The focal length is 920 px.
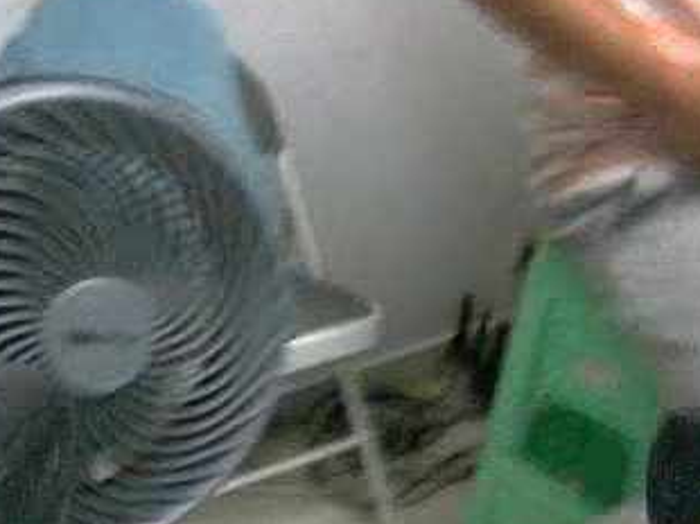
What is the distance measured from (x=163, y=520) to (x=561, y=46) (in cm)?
59.9

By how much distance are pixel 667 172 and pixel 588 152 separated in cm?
8.7

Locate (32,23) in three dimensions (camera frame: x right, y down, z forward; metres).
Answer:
(-0.409, -0.303, 1.206)

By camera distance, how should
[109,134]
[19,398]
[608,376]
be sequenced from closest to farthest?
[19,398] → [109,134] → [608,376]

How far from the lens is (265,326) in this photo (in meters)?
0.56

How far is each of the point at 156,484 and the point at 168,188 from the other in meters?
0.17

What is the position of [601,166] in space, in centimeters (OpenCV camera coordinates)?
(24.5, -9.1, 93.1)

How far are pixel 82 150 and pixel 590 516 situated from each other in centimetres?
79.4

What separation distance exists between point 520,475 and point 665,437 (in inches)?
42.38

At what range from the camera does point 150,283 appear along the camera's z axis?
513 millimetres

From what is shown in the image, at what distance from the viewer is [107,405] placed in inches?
19.88

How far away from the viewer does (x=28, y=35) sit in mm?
1198

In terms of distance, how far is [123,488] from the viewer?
51.7cm

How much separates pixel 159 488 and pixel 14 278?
150mm

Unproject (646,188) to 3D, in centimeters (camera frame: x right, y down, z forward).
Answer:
(27.6, -6.6, 88.8)

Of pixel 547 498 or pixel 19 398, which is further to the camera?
pixel 547 498

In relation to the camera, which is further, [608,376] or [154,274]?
[608,376]

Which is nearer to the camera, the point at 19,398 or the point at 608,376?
the point at 19,398

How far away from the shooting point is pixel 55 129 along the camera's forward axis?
0.48 meters

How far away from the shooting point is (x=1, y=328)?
18.32 inches

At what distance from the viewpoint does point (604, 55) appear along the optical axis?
878 mm

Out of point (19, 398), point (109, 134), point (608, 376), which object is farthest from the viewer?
point (608, 376)

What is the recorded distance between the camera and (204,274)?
1.771 feet
